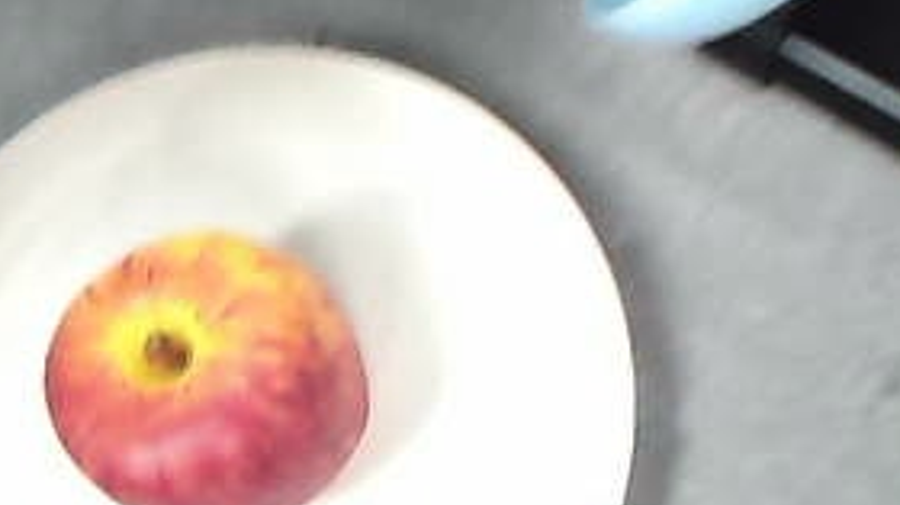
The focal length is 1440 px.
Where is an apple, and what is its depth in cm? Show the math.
Pixel: (204, 377)
Endpoints: (59, 431), (351, 333)
Apparent size = sqrt((351 - 59)^2 + (431 - 333)^2) = 308 px
Actual size: about 6.9 cm
Depth = focal length * actual size / apparent size = 1440 * 6.9 / 308 = 32.3 cm
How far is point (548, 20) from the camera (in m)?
0.42
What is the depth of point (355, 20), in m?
0.42
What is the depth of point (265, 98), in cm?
39.2
